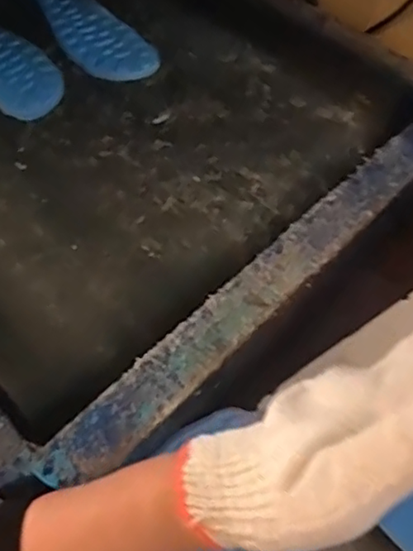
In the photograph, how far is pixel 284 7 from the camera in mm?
679

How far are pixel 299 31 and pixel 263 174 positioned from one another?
23.0cm

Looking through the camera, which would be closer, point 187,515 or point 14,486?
point 187,515

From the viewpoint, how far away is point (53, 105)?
0.584 metres

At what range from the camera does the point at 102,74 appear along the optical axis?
607 millimetres

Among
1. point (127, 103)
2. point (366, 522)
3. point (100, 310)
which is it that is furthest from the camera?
point (127, 103)

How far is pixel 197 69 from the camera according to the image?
621 mm

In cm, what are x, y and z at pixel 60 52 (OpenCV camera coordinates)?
(-16.4, -25.1, 63.4)

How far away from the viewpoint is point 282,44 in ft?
2.138

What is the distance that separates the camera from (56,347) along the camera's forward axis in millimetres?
437

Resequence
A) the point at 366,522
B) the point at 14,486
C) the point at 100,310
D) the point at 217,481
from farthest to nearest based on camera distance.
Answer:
1. the point at 100,310
2. the point at 14,486
3. the point at 217,481
4. the point at 366,522

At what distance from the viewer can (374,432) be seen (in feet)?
0.698

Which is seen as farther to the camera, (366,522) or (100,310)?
(100,310)

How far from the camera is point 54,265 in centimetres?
47.9

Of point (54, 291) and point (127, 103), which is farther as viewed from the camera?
point (127, 103)

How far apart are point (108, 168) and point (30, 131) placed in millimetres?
94

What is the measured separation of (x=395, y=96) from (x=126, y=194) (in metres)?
0.311

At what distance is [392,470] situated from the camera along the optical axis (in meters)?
0.202

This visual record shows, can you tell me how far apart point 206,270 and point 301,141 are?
17.9 cm

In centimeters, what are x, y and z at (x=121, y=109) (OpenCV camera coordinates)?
(-8.7, -16.9, 58.2)

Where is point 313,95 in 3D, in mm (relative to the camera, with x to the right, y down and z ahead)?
(113, -190, 607)

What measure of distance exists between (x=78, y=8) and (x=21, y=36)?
0.088 m

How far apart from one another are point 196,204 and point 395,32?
1.086 ft
